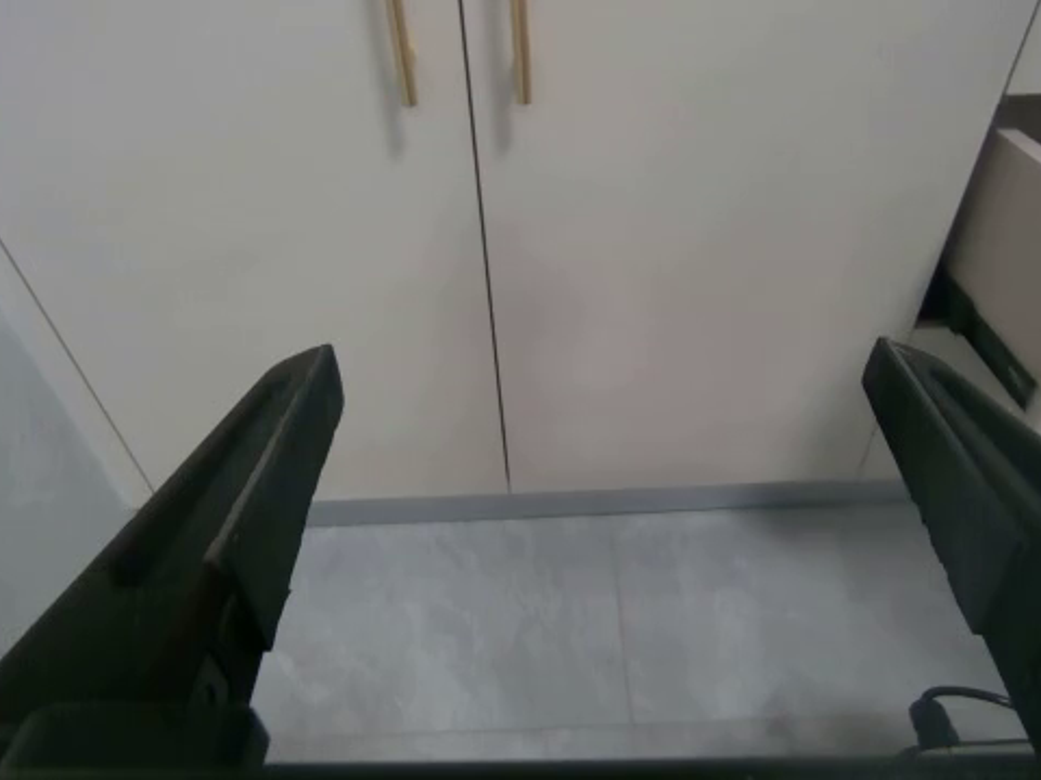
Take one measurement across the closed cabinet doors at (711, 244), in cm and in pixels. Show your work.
True size ~ 41.8 cm
Edges: (486, 244), (942, 244)
Apparent size = 942 - 486 = 456 px
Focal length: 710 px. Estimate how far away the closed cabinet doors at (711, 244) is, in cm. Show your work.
Distance = focal length * true size / apparent size = 710 * 41.8 / 456 = 65.1 cm
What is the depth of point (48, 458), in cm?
67.3
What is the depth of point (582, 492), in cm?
92.7
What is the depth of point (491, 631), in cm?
86.1
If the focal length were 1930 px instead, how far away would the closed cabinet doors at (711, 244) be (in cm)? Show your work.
Distance = focal length * true size / apparent size = 1930 * 41.8 / 456 = 176.9 cm
